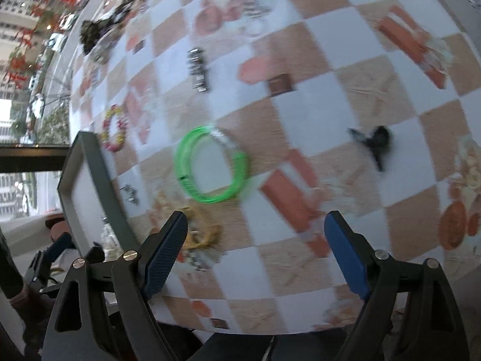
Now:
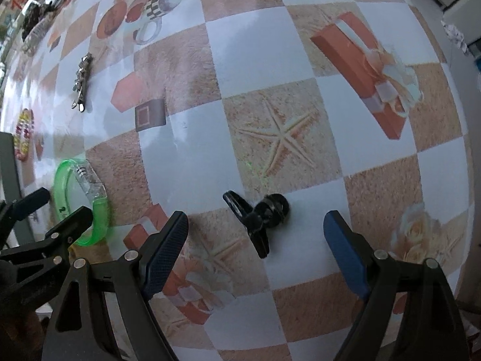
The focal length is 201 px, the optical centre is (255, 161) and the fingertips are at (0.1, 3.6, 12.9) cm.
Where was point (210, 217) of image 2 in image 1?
[337, 151]
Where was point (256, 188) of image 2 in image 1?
[366, 126]
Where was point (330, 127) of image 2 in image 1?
[403, 83]
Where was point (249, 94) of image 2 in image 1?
[349, 66]
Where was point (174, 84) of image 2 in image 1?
[294, 63]
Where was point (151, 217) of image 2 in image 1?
[290, 160]
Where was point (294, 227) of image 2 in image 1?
[394, 151]
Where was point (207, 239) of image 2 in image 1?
[337, 169]
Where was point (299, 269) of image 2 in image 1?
[401, 185]
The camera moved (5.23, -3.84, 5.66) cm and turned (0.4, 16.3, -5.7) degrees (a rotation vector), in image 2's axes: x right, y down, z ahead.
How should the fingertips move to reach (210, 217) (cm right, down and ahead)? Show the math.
Match in image 1: (337, 151)
Lens distortion: too large to triangulate
Depth by eye ≈ 12.2 cm
Right of the camera ≈ -2.9 cm
Down from the camera ≈ 3.6 cm
From the fingertips = (right, down, depth) − fingertips = (-2.9, 3.6, 12.2) − (0.1, 3.6, 12.9) = (-3.0, 0.0, -0.7) cm
Between the fingers? maybe
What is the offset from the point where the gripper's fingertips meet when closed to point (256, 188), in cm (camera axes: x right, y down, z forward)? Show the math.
Match in image 1: (366, 126)
Lens distortion: noticeable, but triangulation still works here
With the camera's turn undone = (366, 126) rotated by (-0.4, -16.3, 5.7) degrees = (302, 138)
Disparity in y = 138 − 188 = -50 px
Pixels from centre = 138 − 161 = -23 px
Depth = (focal length × move down − pixels from centre × move ahead) / disparity = (201 × (-3.84) − (-23) × 5.66) / (-50) = (-771.84 − (-130.18)) / (-50) = -641.66 / (-50) = 12.8 cm
Right of the camera = (x − centre x) × depth / focal length = (256 − 255) × 12.8 / 201 = 0.1 cm
Down from the camera = (y − centre y) × depth / focal length = (188 − 161) × 12.8 / 201 = 1.7 cm
From the fingertips = (right, down, depth) − fingertips = (0.1, 1.7, 12.8) − (0.1, 3.6, 12.9) = (0.0, -1.9, -0.1) cm
Between the fingers? no
